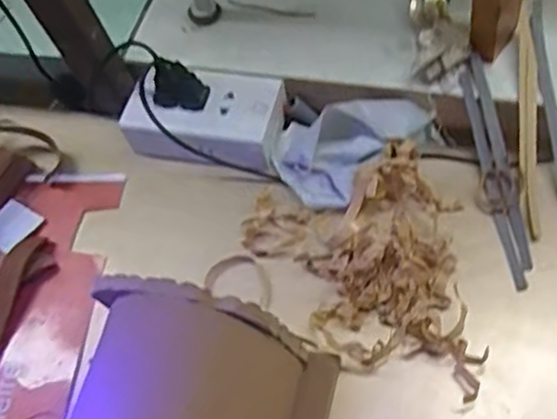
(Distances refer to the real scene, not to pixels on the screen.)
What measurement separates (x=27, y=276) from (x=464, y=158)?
1.159 feet

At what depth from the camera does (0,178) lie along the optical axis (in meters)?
0.569

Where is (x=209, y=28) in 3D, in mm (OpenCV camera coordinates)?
(-54, -160, 606)

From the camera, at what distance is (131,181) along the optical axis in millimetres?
570

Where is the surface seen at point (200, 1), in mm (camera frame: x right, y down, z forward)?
(-61, -180, 598)

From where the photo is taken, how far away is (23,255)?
1.765 feet

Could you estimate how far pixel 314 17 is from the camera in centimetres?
59.1

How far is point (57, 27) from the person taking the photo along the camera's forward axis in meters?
0.541

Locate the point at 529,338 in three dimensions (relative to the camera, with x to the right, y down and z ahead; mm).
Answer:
(182, 93, 426)

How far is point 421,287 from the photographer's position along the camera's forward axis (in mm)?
448

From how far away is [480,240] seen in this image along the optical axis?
47.5cm

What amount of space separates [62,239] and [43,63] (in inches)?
6.70

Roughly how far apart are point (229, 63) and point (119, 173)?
13.2 cm

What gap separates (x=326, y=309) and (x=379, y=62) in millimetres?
225

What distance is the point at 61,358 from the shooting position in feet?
1.625

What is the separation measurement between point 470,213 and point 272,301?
0.170 metres

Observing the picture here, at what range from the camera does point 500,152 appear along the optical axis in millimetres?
493
